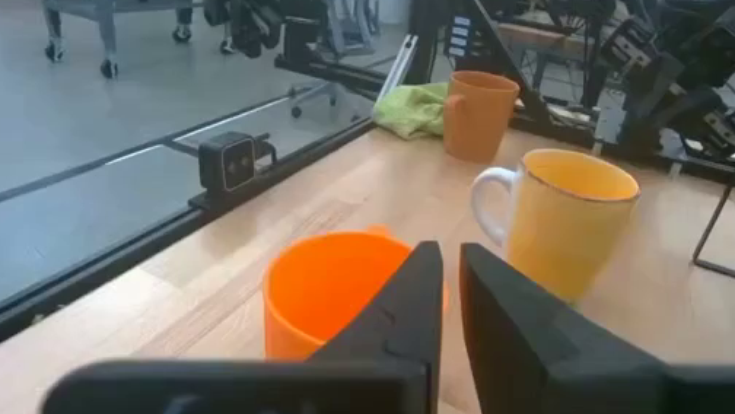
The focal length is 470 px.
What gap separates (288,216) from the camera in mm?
452

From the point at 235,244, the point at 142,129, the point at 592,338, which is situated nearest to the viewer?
the point at 592,338

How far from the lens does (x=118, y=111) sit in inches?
110.65

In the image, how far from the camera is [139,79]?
3360mm

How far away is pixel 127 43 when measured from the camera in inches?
162.92

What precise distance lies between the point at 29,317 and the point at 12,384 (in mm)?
55

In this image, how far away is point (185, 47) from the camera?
4240mm

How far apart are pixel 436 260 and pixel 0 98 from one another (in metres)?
3.433

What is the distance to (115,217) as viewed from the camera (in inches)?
73.62

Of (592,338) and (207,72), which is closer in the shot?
(592,338)

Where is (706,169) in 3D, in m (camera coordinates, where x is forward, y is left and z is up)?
(0.641, -0.480, 0.052)

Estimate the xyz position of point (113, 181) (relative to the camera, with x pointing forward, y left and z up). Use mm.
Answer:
(2112, 1094, 111)

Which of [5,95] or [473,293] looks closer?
[473,293]

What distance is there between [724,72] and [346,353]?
1.914 ft

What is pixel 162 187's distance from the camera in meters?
2.119

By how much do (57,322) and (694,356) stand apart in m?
0.437

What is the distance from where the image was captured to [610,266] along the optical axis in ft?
1.413

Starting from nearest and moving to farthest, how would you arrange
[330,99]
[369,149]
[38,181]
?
[369,149] < [38,181] < [330,99]

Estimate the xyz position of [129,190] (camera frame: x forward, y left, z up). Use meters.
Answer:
(2.065, 1.002, 0.072)

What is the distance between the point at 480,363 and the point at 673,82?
549 mm

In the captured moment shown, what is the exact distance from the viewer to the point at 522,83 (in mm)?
709

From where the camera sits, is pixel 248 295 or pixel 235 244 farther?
pixel 235 244

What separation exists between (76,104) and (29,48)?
1.333 meters
